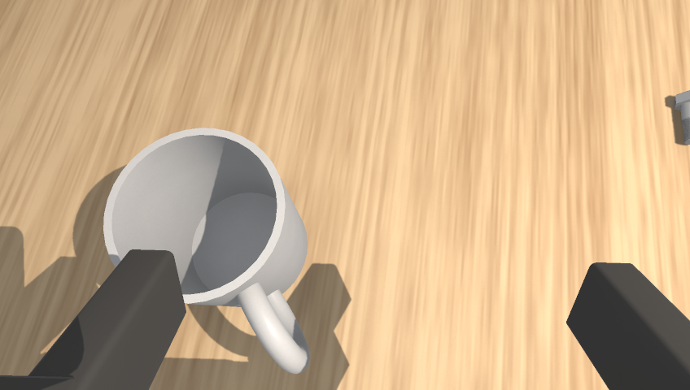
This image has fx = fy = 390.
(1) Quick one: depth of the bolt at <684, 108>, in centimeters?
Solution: 23.2 cm or so.
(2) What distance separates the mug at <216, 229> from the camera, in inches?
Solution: I'd estimate 8.5 in.
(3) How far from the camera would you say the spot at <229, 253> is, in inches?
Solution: 8.4 in or so.
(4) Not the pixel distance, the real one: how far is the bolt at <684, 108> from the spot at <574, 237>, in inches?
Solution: About 4.2 in apart.
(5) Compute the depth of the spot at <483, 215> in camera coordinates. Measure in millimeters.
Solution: About 222 mm.
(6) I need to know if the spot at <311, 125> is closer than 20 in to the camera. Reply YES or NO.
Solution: YES.
